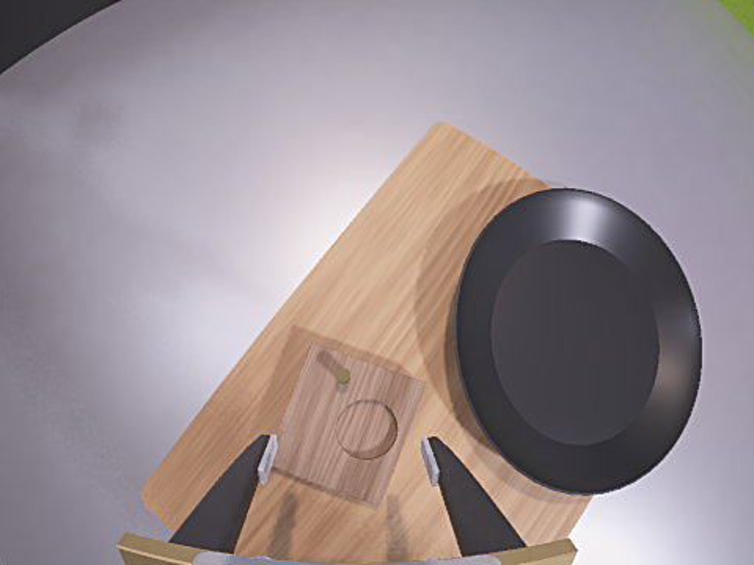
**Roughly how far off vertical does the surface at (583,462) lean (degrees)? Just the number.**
56

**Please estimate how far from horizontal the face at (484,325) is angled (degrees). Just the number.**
32

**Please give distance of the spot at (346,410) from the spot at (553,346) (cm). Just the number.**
15.2

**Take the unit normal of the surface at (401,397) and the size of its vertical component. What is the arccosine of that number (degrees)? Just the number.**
0

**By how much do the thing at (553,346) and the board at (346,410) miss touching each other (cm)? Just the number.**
2.0

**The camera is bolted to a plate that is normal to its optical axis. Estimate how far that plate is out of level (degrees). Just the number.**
19

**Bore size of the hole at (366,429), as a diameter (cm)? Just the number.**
3.7

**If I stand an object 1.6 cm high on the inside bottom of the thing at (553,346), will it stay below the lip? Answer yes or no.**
Yes

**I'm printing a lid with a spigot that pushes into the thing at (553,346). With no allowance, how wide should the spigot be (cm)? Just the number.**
22.2

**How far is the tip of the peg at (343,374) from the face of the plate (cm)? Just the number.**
1.5

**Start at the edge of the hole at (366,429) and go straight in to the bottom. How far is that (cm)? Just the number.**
0.6

